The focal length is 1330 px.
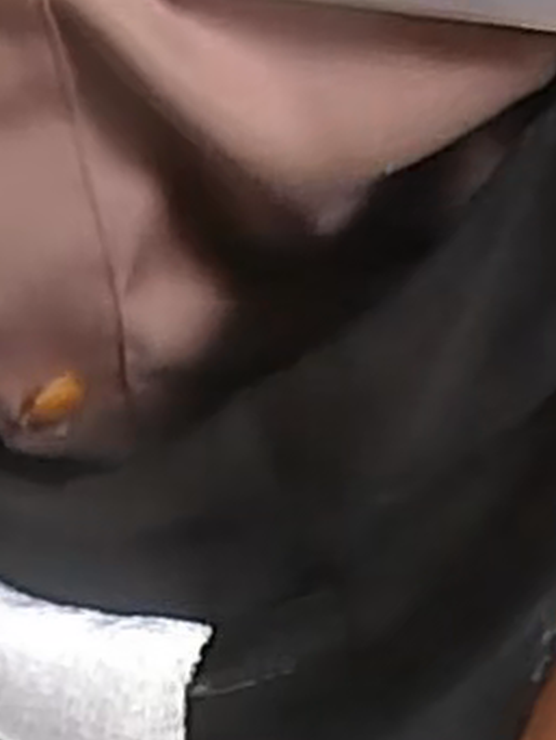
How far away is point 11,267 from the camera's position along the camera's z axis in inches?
9.48

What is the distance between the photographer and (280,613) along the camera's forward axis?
0.43 meters

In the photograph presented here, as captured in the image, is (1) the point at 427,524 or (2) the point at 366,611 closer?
(1) the point at 427,524

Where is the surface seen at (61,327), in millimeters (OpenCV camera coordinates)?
(-41, -8, 252)

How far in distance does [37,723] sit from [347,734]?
14.1 cm

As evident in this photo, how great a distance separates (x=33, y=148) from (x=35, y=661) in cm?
23.5

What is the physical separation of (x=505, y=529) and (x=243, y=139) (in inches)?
9.40

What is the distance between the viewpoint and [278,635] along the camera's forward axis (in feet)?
1.44

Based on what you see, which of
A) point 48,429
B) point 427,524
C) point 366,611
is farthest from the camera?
point 366,611

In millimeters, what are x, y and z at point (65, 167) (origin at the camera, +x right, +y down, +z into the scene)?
(-37, -36, 235)

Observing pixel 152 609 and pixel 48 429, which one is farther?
pixel 152 609

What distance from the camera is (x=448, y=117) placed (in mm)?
227

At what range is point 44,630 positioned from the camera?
42.4cm

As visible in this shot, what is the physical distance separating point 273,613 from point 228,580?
0.084ft

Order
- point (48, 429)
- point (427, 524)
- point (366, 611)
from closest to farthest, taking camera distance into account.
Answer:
point (48, 429) → point (427, 524) → point (366, 611)

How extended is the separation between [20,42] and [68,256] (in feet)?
0.14

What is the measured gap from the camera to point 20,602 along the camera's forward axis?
43.3cm

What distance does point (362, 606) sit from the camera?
440 mm

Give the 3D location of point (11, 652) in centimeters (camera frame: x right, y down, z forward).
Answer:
(-8.4, 8.9, 42.6)

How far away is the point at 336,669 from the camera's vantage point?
473 mm

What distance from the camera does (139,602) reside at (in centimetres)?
42.1
